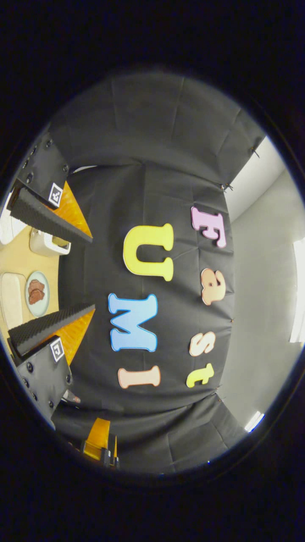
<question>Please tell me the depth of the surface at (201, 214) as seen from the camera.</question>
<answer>89.5 cm.</answer>
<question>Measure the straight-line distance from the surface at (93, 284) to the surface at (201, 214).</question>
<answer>99.0 cm.</answer>
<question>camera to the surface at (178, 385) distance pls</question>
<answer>69.3 cm.</answer>
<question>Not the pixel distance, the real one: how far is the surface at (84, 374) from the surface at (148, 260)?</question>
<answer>95.2 cm.</answer>
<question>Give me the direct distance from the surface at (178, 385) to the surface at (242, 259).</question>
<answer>231.0 cm.</answer>
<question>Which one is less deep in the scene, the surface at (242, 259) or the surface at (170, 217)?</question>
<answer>The surface at (170, 217).</answer>
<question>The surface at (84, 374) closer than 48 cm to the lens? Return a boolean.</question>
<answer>False</answer>
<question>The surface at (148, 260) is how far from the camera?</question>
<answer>81.2 cm.</answer>
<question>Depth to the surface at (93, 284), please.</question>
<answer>73.2 cm.</answer>
